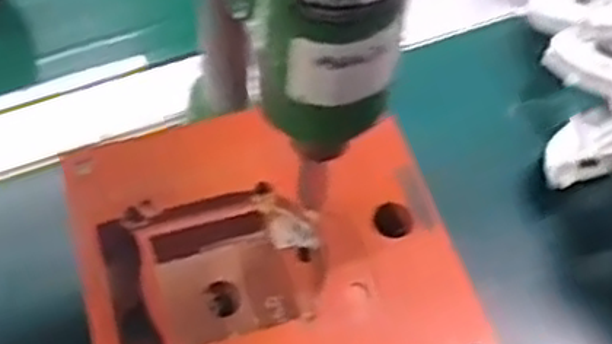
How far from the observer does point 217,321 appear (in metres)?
0.378

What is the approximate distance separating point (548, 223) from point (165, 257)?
0.673 ft

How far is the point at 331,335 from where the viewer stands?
1.127 feet

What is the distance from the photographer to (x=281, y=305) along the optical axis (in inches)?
14.64

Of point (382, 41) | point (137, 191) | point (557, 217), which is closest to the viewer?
point (382, 41)

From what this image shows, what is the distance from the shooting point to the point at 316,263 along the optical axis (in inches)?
14.37

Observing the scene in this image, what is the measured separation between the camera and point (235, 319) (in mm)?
376

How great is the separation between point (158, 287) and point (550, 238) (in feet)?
0.692

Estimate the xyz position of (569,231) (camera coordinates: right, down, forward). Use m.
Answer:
(0.136, 0.031, 0.454)

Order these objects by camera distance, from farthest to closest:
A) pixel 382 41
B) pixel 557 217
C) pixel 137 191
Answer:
pixel 557 217, pixel 137 191, pixel 382 41

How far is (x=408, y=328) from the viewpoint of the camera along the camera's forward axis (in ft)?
1.128

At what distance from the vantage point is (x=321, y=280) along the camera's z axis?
1.178ft

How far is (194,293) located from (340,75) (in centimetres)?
16.7

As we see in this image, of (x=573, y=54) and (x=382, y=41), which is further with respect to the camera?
(x=573, y=54)

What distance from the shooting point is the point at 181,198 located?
0.375 meters

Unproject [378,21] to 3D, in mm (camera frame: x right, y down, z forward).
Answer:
(19, -40, 235)

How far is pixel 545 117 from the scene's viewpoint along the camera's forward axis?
49.2 centimetres

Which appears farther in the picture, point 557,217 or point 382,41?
point 557,217

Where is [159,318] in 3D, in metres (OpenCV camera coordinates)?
(-0.063, 0.063, 0.371)

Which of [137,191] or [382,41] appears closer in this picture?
[382,41]

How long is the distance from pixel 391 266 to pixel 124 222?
114 mm

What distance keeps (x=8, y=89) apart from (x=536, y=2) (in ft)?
1.085

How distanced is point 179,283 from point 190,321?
0.017 m
